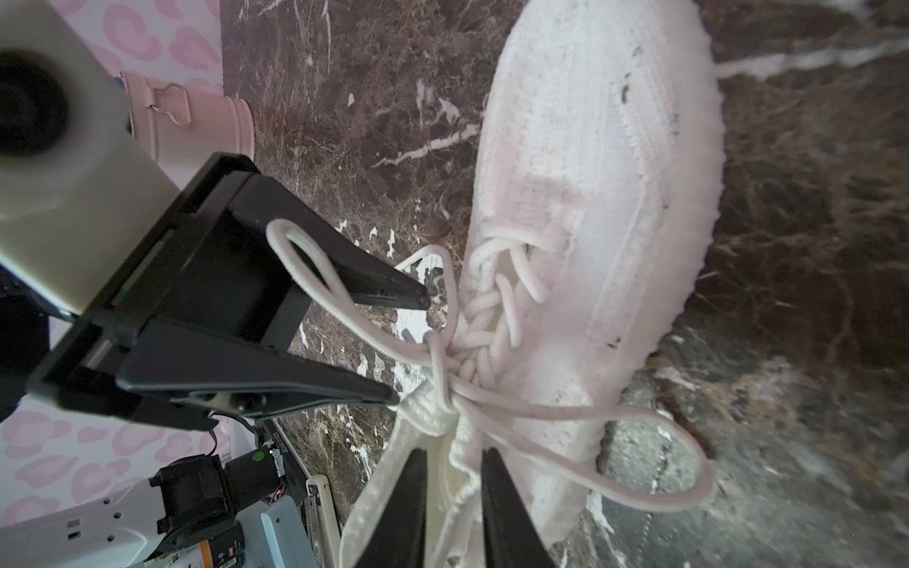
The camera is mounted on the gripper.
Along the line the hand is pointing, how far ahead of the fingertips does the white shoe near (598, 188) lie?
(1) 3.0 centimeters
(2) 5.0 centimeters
2
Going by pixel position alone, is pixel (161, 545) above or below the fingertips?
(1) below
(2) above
1
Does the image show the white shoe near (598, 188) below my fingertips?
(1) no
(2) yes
1
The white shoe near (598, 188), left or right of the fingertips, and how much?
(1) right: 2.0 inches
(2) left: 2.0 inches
1
